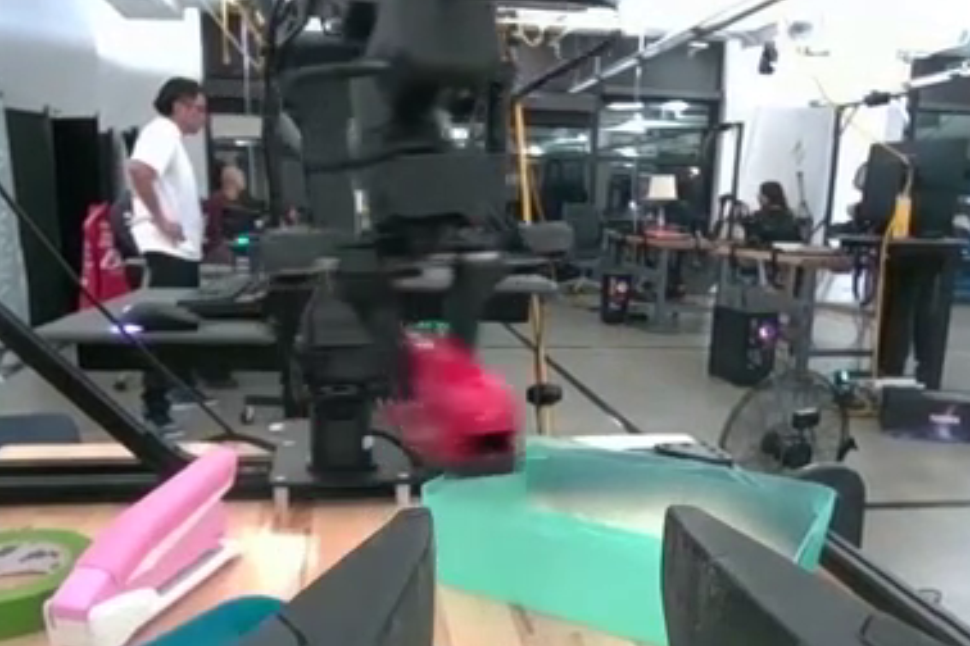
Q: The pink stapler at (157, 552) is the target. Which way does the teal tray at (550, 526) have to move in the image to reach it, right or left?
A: Left
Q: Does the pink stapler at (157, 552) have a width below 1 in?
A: Nope
